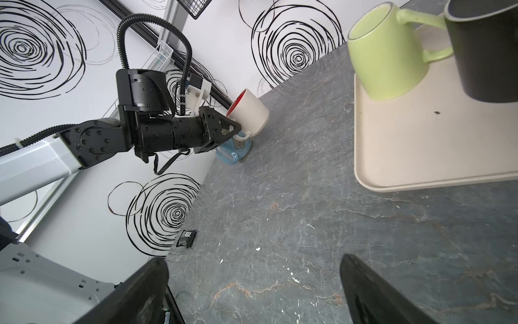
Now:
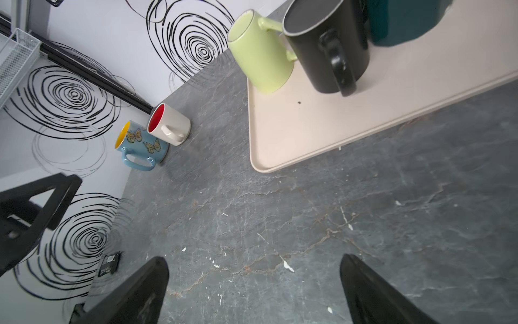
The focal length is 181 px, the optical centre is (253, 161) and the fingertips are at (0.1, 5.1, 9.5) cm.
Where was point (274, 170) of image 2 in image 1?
[389, 190]
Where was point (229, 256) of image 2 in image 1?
[313, 275]
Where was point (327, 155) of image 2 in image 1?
[494, 187]
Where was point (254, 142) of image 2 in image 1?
[360, 153]
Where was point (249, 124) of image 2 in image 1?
[355, 131]
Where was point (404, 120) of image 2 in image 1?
out of view
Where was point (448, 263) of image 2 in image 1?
out of view
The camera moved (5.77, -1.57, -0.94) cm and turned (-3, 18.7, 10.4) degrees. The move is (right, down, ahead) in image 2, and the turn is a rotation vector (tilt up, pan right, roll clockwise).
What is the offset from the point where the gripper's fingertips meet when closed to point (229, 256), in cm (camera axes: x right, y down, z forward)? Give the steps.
In image 1: (313, 275)
Lens distortion: small
Without the rotation = (313, 275) rotated by (3, -18.7, -10.4) degrees = (268, 249)
Parallax in x = 268 - 229 = 39 px
Pixels from centre = 268 - 253 = 15 px
Depth = (focal length × move right - pixels from centre × move ahead) / parallax = (181 × 5.77 - 15 × (-0.94)) / 39 = (1044.37 - (-14.1)) / 39 = 1058.47 / 39 = 27.1 cm
Right of the camera ≈ -3.6 cm
Down from the camera ≈ 13.3 cm
From the fingertips = (right, down, depth) - fingertips = (-3.6, 13.3, 27.1) - (0.1, 5.1, 9.5) = (-3.7, 8.2, 17.6) cm
Is that point where the fingertips would close? no
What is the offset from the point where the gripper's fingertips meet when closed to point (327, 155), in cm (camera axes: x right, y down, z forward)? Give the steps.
In image 1: (494, 187)
Lens distortion: small
Without the rotation = (494, 187) rotated by (3, -18.7, -10.4) degrees = (377, 144)
Parallax in x = 377 - 327 = 50 px
Pixels from centre = 377 - 253 = 124 px
Depth = (focal length × move right - pixels from centre × move ahead) / parallax = (181 × 5.77 - 124 × (-0.94)) / 50 = (1044.37 - (-116.56)) / 50 = 1160.93 / 50 = 23.2 cm
Right of the camera = (x - centre x) × depth / focal length = (327 - 253) × 23.2 / 181 = 9.5 cm
Down from the camera = (y - centre y) × depth / focal length = (155 - 161) × 23.2 / 181 = -0.8 cm
From the fingertips = (right, down, depth) - fingertips = (9.5, -0.8, 23.2) - (0.1, 5.1, 9.5) = (9.4, -5.9, 13.7) cm
Is that point where the fingertips would close? no
